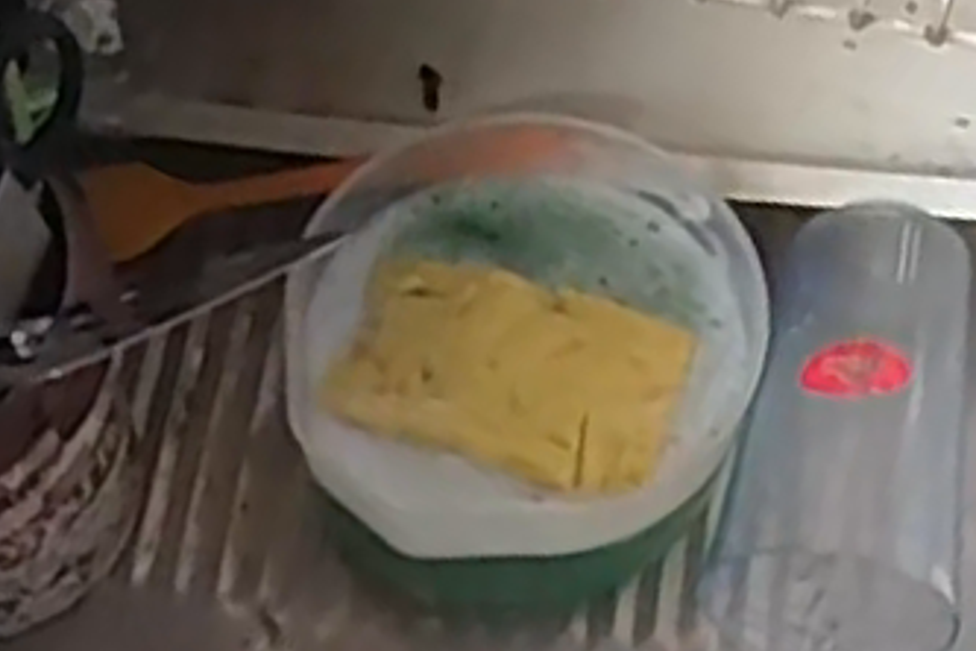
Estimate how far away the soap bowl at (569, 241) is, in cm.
54.8
